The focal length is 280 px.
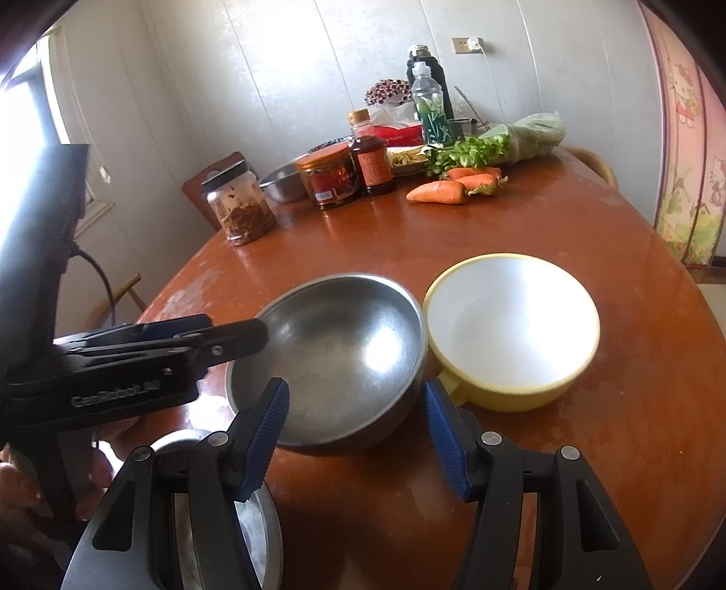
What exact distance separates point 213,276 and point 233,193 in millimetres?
144

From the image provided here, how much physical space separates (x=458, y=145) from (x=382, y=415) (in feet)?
1.509

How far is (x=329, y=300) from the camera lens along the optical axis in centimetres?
19.2

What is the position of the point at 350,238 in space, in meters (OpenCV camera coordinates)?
(-0.009, -0.095, 0.365)

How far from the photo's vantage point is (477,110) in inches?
32.25

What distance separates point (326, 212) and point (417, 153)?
282 mm

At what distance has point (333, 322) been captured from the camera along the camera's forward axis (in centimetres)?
18.7

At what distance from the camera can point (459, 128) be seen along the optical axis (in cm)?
54.8

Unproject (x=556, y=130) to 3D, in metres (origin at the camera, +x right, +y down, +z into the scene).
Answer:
(0.450, -0.407, 0.411)

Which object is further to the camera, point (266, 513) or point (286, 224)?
point (286, 224)

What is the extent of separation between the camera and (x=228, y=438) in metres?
0.076

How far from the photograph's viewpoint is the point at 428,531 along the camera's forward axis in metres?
0.113

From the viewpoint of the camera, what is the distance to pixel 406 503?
0.129 m

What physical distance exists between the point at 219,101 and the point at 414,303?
1.512 meters

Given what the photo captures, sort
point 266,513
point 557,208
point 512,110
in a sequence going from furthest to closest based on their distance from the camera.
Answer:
1. point 512,110
2. point 557,208
3. point 266,513

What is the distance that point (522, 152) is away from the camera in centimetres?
40.4

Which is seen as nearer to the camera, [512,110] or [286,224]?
[286,224]
